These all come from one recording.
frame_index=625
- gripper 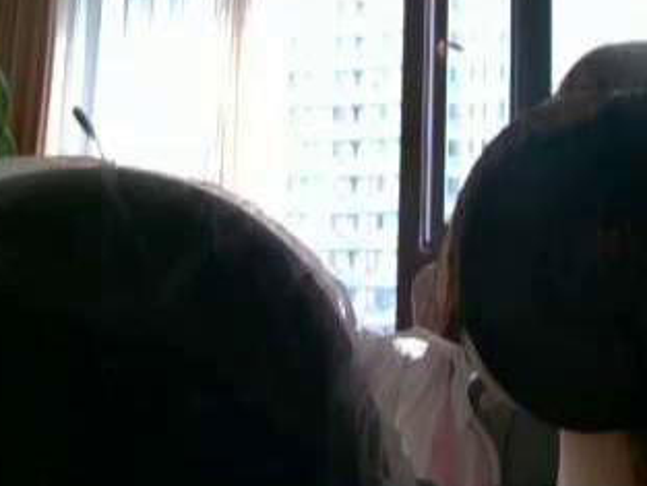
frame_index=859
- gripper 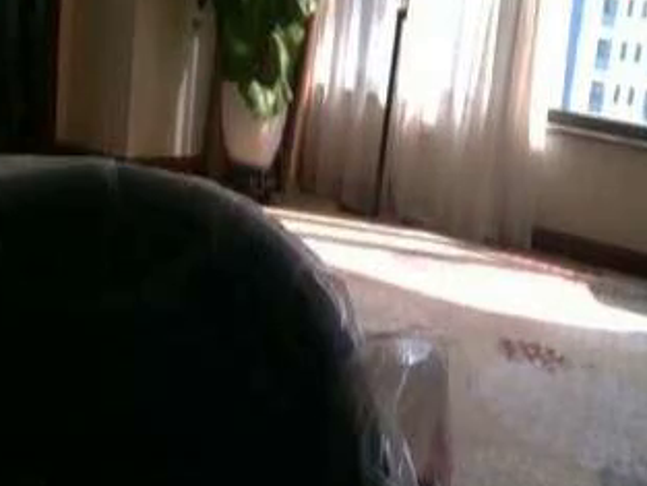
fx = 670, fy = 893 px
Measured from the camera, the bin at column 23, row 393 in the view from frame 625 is 0.21m away.
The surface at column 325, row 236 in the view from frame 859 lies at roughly 2.83m from the camera.
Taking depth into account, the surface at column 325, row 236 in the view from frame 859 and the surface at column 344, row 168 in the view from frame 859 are 0.91m apart.
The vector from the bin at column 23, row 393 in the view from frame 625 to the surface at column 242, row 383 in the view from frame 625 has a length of 0.07m.
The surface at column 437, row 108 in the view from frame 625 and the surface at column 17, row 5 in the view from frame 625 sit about 2.37m from each other.
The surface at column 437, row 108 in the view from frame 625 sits 3.17m from the camera.
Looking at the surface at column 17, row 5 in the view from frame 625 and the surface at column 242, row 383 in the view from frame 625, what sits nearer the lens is the surface at column 242, row 383 in the view from frame 625.
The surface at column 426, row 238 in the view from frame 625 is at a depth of 3.26m.
